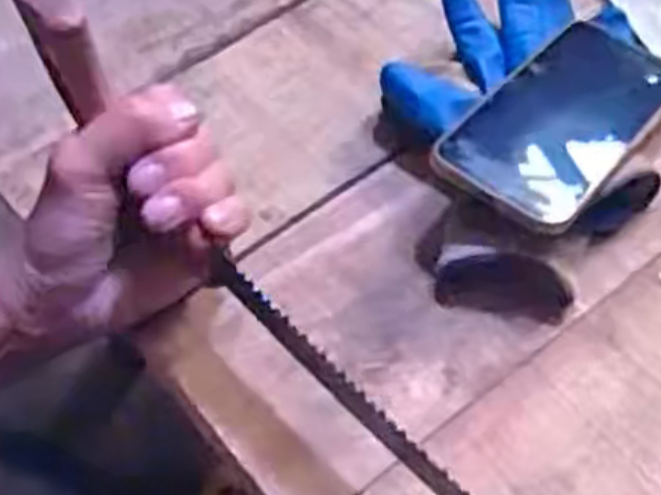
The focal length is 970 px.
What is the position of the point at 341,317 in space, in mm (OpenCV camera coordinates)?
(5, 35, 481)

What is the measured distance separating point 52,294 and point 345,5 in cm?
26.8

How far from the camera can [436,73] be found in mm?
534

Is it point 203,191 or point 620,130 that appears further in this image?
point 620,130

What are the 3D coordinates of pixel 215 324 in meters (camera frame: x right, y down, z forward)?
(-0.056, 0.038, 0.480)

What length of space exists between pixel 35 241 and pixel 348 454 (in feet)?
0.549

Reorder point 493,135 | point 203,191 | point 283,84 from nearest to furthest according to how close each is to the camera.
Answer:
point 203,191
point 493,135
point 283,84

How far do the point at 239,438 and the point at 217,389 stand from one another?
0.028 meters

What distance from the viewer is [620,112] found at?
1.651 ft

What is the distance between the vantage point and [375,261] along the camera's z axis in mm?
497

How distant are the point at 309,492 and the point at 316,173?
0.582 ft

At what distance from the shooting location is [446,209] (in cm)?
51.5

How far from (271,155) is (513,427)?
199mm

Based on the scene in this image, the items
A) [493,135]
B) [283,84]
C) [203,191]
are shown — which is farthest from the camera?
[283,84]

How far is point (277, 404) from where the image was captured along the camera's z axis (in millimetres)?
459

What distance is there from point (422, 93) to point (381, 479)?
20.2 cm

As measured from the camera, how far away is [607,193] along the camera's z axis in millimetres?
481

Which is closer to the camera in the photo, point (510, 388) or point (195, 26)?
point (510, 388)

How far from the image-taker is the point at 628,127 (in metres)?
0.499

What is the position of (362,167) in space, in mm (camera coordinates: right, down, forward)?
(17, -43, 527)

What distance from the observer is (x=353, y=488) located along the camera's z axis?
1.418 ft

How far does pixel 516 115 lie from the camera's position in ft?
1.622

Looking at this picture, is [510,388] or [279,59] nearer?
[510,388]
